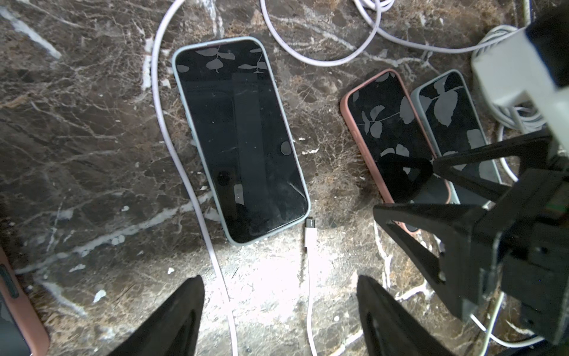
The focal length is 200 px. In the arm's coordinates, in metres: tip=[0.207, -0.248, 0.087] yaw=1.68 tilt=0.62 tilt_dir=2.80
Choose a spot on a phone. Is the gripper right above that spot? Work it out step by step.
Phone: pixel (236, 115)
Going straight down, the gripper lands at: (253, 244)
Gap right in the picture ≈ -0.016 m
Gap up in the picture ≈ 0.098 m
Picture right, in the arm's axes = (cos(yaw), sin(yaw)) = (cos(1.68), sin(1.68)) = (-0.109, 0.994)
Picture up, in the arm's axes = (-sin(yaw), cos(yaw)) = (-0.994, -0.109)
Move = gap right × picture right + gap up × picture up = -0.016 × (-0.109, 0.994) + 0.098 × (-0.994, -0.109) = (-0.096, -0.027) m
Target = tip + move = (0.207, -0.248) + (-0.096, -0.027) = (0.111, -0.275) m
Length of the move = √((-0.096)² + (-0.027)²) = 0.100 m
Lined up (within 0.02 m)? 0.100 ≥ 0.02, so no
